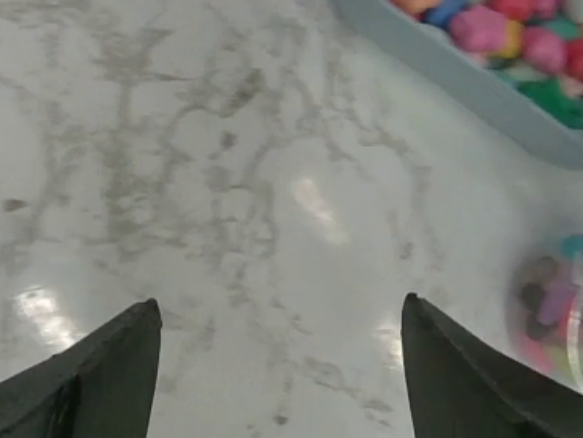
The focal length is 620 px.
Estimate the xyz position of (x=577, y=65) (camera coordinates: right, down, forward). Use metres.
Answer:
(0.130, -0.070, 0.284)

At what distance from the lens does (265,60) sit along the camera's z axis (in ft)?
0.901

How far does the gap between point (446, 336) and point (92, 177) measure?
186mm

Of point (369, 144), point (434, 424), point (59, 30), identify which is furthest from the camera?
point (369, 144)

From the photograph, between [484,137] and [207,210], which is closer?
[207,210]

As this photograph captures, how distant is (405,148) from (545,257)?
0.089 meters

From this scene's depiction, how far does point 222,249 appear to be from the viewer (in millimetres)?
272

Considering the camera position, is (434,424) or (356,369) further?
(356,369)

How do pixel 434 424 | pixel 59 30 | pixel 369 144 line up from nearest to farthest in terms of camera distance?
1. pixel 434 424
2. pixel 59 30
3. pixel 369 144

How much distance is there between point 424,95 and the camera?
295 mm

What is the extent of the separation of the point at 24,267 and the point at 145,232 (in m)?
0.051

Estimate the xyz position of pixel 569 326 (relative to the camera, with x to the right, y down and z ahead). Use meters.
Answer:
(0.124, 0.048, 0.276)

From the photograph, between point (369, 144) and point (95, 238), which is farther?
point (369, 144)

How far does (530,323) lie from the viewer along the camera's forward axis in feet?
0.976

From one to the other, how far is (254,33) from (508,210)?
15.0 cm

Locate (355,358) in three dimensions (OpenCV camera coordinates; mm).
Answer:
(30, 66, 289)

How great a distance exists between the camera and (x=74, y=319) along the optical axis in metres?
0.256

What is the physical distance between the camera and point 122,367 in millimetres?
114

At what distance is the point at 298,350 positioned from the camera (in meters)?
0.282

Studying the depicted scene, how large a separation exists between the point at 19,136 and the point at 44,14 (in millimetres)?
50

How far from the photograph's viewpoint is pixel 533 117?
0.882 ft

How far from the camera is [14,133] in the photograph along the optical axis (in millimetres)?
248
